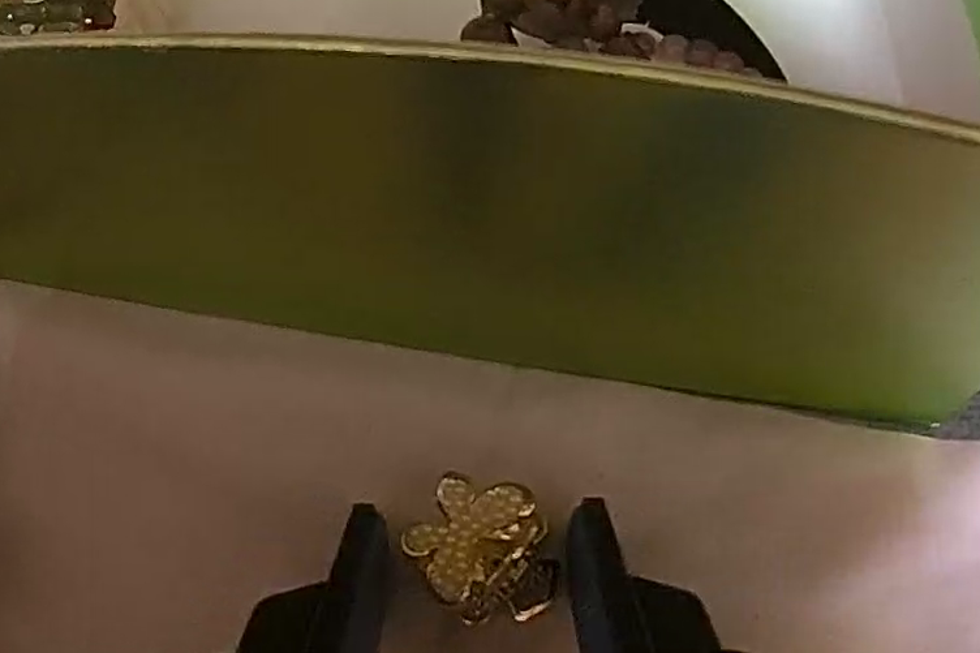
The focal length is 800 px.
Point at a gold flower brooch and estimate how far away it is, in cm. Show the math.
Pixel: (485, 546)
Edges: (403, 553), (546, 543)
Span in pixels = √((546 - 403)² + (553 - 543)²) = 143 px
Actual span ≈ 2.2 cm
Depth = focal length × actual span / span in pixels = 800 × 2.2 / 143 = 12.3 cm
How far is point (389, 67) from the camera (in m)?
0.079
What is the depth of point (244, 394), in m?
0.139
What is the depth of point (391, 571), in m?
0.120
